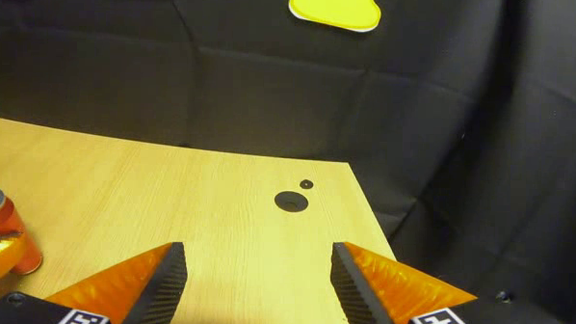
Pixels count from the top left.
What's the depth of the point at x=354, y=191 in this frame? Tell me briefly.
Answer:
Somewhere near 23.2 inches.
Give the 3D distance separating the point at x=459, y=121 and the point at x=407, y=181. Tell me briefly.
Answer:
Around 8.5 inches.
In this picture, how far from the camera is the point at x=232, y=64? Tell me briefly.
Answer:
Roughly 18.6 inches from the viewpoint.
Figure out the depth difference between the point at x=407, y=181 and the closer point at x=371, y=286
Tell me briefly.
Answer:
About 25.1 inches.
Which is nearer to the camera, would you say: the point at x=72, y=46 or the point at x=489, y=138? Tell me briefly.
Answer:
The nearer one is the point at x=72, y=46.
Work out how far the point at x=459, y=121 is from the camera's viewpoint. Tell me briefly.
Answer:
About 25.1 inches from the camera.
How distant is the point at x=72, y=46 from the point at x=489, y=138? Tell me briefly.
Answer:
It's about 33.3 inches.
Estimate, in the real 3D scene, the distance from the point at x=371, y=286 to the point at x=232, y=64. Tell me briefly.
Answer:
It's about 17.6 inches.
